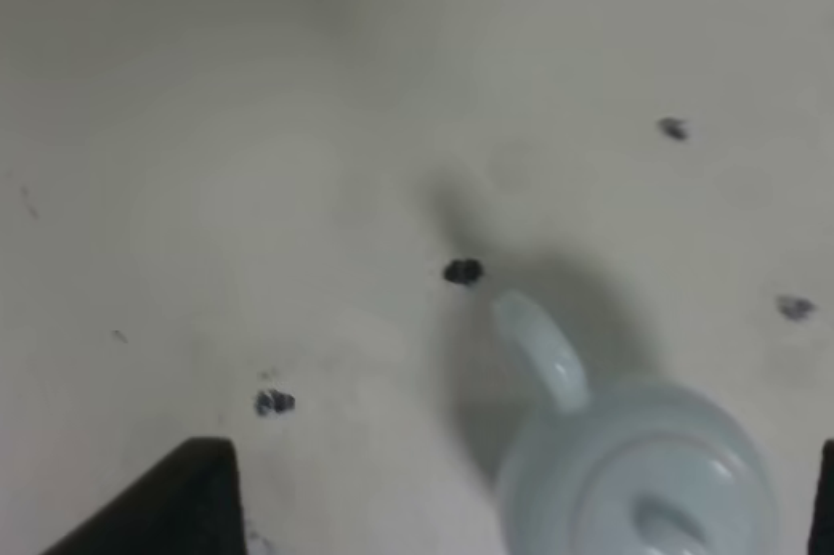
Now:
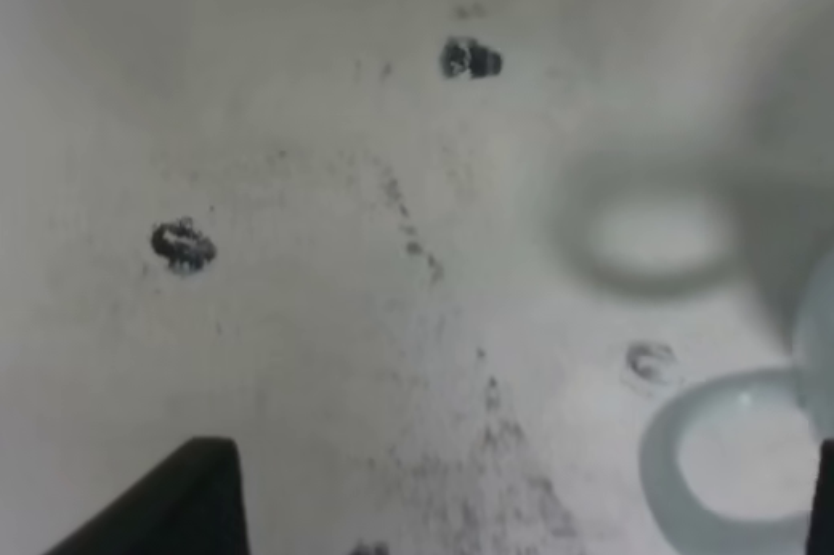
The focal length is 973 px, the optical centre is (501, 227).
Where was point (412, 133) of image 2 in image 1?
[239, 442]
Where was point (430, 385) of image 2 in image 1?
out of view
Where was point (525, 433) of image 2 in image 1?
out of view
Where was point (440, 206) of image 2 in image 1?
[262, 486]
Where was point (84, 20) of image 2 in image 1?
[29, 406]
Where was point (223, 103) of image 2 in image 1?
[117, 443]
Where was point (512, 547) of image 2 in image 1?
out of view
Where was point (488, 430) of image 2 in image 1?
out of view
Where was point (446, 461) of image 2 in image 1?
out of view
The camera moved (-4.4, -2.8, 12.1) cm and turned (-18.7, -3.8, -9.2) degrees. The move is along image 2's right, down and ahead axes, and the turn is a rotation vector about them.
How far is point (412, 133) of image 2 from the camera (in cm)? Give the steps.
In image 1: (239, 442)
Lens distortion: small
Without the rotation = (239, 442) rotated by (18.7, 3.8, 9.2) degrees = (305, 83)
Parallax in x = 305 - 412 = -107 px
Pixels from centre = 305 - 501 = -196 px
Depth = (focal length * move right - pixels from centre * move ahead) / parallax = (973 * (-4.4) - (-196) * 12.1) / (-107) = (-4281.2 - (-2371.6)) / (-107) = -1909.6 / (-107) = 17.8 cm
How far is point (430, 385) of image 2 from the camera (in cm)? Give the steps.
In image 1: out of view, so can't triangulate
Depth ≈ 19.9 cm
